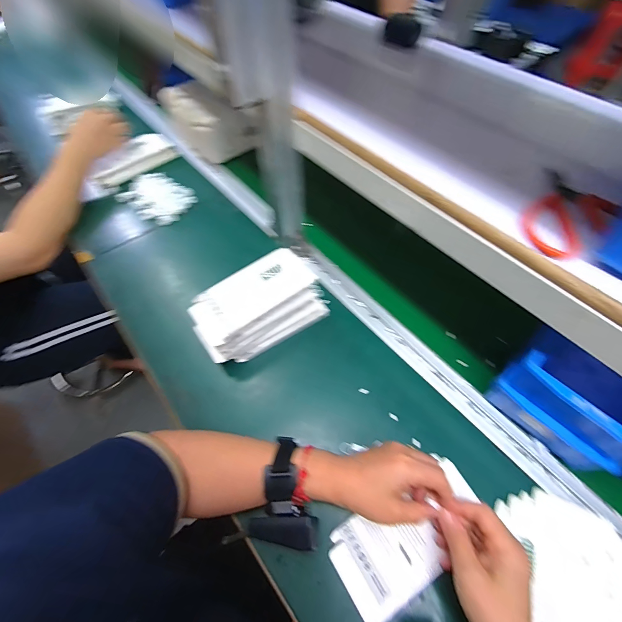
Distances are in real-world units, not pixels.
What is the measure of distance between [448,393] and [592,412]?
0.159m

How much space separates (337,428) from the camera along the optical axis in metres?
0.422

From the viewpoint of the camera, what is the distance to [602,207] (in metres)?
0.279

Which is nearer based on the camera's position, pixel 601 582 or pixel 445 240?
pixel 601 582

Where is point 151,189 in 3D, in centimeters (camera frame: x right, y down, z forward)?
(-32.3, -24.6, 63.1)

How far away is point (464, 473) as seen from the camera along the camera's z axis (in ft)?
1.229

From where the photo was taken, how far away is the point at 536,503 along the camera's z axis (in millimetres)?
354

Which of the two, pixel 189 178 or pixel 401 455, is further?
pixel 189 178

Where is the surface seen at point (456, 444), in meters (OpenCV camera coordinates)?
(0.185, 0.170, 0.397)

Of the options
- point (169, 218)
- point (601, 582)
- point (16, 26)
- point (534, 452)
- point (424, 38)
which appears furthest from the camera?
point (16, 26)

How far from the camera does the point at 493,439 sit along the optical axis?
0.405m

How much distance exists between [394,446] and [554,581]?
204mm

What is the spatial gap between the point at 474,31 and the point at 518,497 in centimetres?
270.0

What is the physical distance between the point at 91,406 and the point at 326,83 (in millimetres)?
1159

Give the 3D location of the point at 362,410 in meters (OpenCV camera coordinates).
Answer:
(0.070, 0.135, 0.422)

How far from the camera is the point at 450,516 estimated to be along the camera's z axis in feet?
1.044

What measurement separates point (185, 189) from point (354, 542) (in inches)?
25.95

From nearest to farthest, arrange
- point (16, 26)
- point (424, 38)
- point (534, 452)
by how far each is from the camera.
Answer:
1. point (534, 452)
2. point (424, 38)
3. point (16, 26)

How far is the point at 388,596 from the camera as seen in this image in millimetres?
323

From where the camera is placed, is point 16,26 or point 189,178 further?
point 16,26

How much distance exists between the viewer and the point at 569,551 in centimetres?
32.5

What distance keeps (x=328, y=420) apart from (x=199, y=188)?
1.736 feet

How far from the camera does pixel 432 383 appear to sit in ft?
1.447
